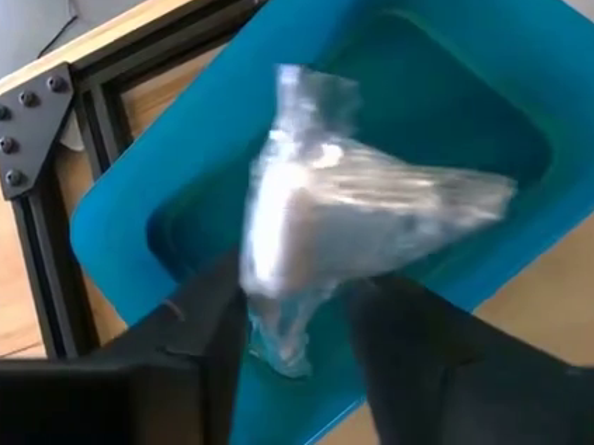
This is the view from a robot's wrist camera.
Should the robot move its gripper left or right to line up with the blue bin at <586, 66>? right
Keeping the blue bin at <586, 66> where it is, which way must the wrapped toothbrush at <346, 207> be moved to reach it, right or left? right
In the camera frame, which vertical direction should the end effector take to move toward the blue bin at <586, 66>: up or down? up
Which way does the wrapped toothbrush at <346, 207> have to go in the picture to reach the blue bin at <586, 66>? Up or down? up
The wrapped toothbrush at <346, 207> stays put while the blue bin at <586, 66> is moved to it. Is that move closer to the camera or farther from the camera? closer
